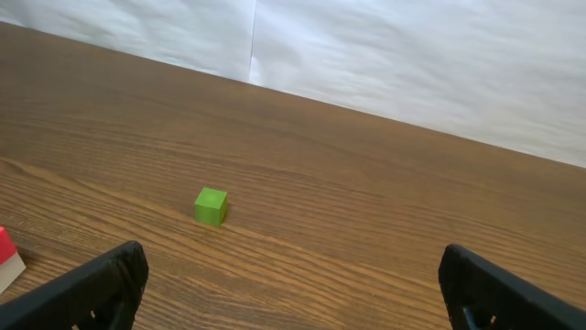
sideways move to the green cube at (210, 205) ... 87 mm left
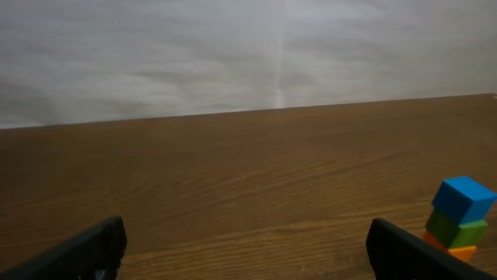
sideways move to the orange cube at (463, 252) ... 190 mm right
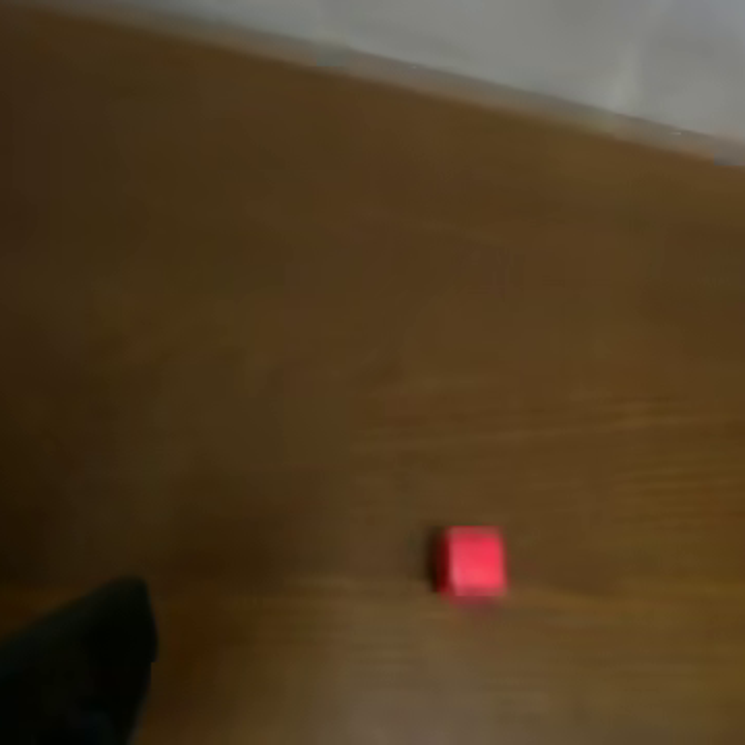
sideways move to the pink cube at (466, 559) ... 11 mm left
